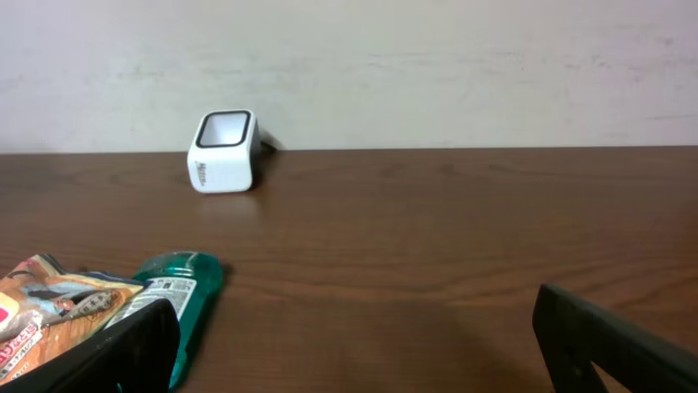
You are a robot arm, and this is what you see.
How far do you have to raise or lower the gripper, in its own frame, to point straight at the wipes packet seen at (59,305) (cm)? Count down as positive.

10.8

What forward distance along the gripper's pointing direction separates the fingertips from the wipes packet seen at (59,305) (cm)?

12.6

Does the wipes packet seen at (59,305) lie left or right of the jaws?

left

